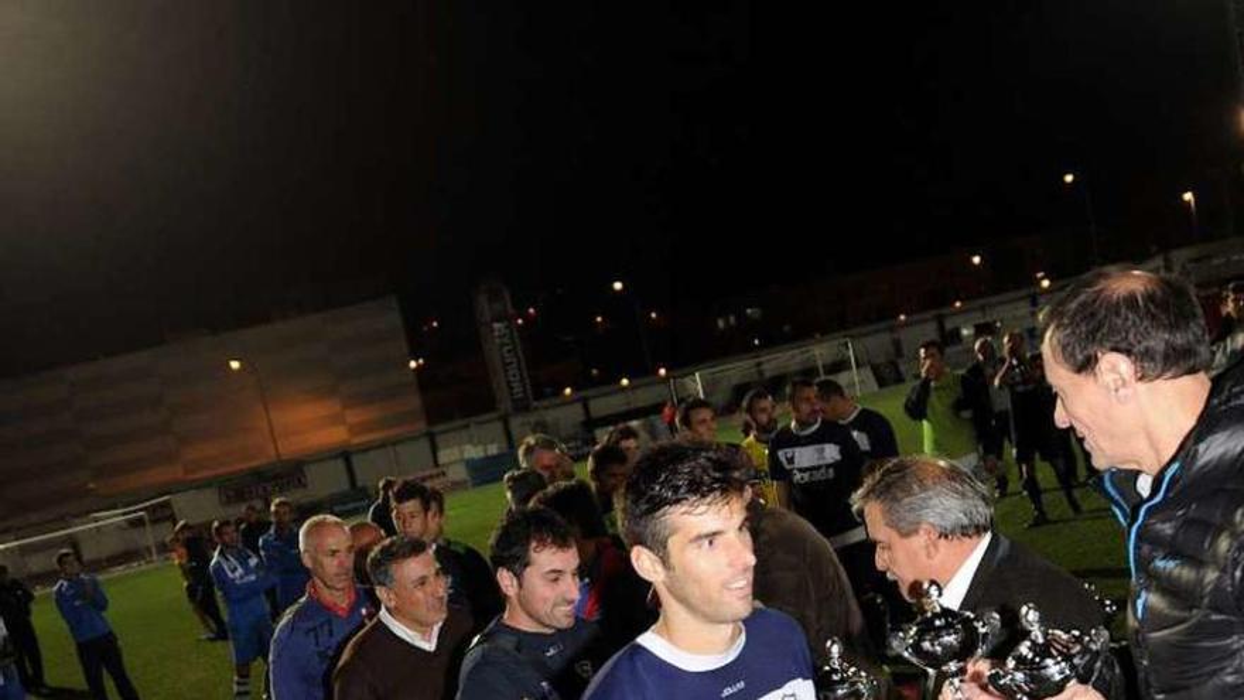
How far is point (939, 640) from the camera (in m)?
2.156
